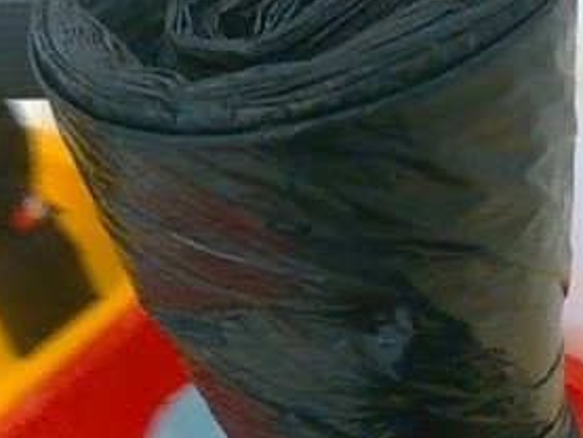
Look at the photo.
> Compare the depth of point (230, 226) and point (9, 268); which is closer to the camera?
Point (230, 226) is closer.
> How far away does point (392, 413) sit from the point where this was shot?
It's roughly 0.084 meters from the lens.
> Does the camera see point (247, 249) from a shorter distance than point (581, 369)?
yep
> What is the depth value of point (504, 232)?
Around 0.074 meters.
> What is the depth value of point (316, 316)?
The depth is 0.075 meters.
